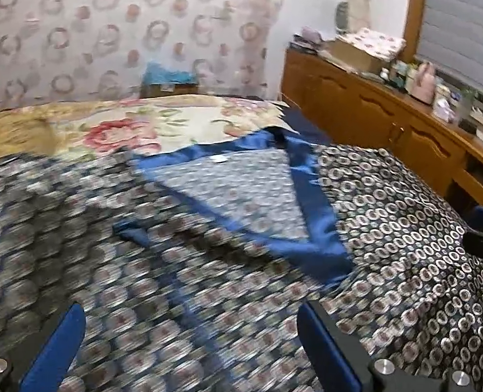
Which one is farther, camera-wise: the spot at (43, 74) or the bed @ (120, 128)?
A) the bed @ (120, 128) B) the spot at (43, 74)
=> B
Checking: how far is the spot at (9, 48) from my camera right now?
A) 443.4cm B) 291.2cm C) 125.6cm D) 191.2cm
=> C
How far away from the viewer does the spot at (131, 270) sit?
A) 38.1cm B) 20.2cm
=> B
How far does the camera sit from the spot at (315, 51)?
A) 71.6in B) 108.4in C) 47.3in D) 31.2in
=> A
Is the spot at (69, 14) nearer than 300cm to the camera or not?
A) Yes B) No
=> A
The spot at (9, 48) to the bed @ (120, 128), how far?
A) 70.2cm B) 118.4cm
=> B
